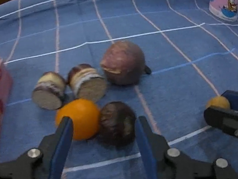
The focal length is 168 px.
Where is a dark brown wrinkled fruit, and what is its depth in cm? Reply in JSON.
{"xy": [116, 123], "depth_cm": 12.3}
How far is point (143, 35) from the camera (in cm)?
26.8
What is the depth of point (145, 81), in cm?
19.1
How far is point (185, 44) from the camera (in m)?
0.240
